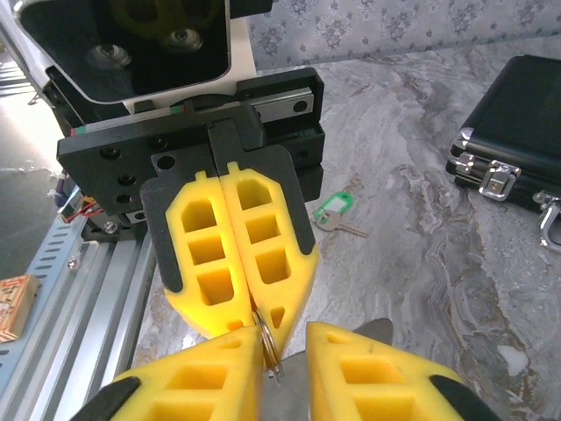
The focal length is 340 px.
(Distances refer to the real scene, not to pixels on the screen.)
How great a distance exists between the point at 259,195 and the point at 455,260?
0.838ft

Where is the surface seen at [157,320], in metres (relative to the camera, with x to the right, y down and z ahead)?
(-0.109, 0.096, 0.298)

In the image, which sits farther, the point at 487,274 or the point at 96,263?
the point at 96,263

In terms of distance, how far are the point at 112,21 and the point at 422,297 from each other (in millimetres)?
286

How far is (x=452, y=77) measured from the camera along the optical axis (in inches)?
20.77

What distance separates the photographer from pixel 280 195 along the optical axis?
0.379ft

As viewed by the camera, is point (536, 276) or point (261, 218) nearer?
point (261, 218)

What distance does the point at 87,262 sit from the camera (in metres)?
0.350

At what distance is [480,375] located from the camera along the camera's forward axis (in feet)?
0.792

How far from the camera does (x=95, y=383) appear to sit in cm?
26.8

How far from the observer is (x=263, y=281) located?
0.378 feet

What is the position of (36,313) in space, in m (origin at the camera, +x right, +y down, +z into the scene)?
(-0.228, 0.095, 0.314)

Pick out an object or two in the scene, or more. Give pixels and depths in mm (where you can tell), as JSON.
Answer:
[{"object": "green-headed key", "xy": [337, 207], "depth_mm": 366}, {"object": "keyring", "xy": [269, 344]}]

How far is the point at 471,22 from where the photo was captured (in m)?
0.610

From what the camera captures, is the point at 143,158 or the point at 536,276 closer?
the point at 143,158

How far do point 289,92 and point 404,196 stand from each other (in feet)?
0.859

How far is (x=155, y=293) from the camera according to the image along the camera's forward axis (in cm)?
31.7

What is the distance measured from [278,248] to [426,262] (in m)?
0.242
